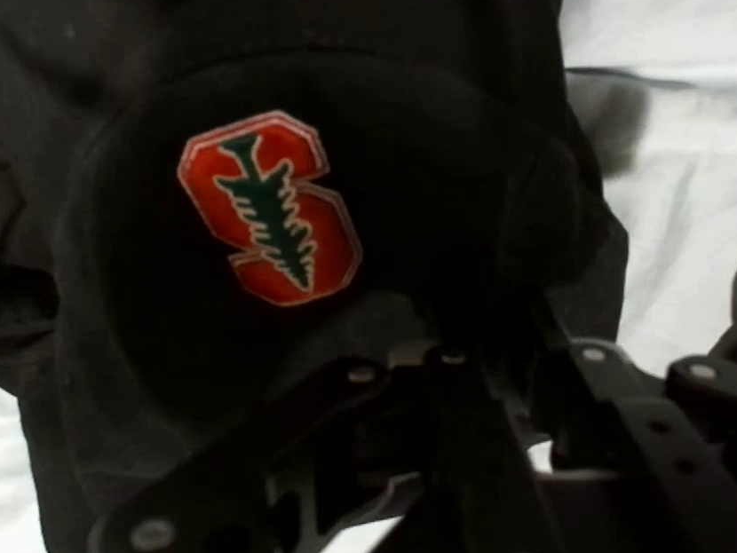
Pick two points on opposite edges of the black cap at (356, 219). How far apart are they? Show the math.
True size ≈ 12.7 cm
Edge pixels: (60, 318), (569, 149)
Size in pixels = √((569 - 60)² + (318 - 149)²) = 536 px
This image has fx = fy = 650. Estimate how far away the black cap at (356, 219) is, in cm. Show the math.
Distance = focal length × true size / size in pixels = 650 × 12.7 / 536 = 15.4 cm
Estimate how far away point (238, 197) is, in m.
0.149
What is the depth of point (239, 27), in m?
0.139
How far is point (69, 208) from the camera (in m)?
0.149
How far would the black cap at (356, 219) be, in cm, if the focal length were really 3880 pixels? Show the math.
Distance = focal length × true size / size in pixels = 3880 × 12.7 / 536 = 91.9 cm
